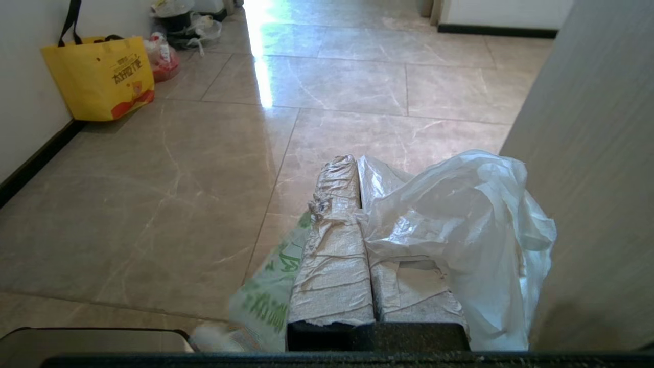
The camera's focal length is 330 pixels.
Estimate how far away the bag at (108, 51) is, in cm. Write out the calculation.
True span ~ 31.1 cm
Endpoints: (55, 79), (139, 36)
Span in the image = sqrt((139 - 55)**2 + (79 - 36)**2) = 94 px
Distance = focal length * true span / span in the image = 330 * 31.1 / 94 = 109.2 cm
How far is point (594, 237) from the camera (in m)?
0.172
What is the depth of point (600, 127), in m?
0.177
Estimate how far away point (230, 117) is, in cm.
125.1
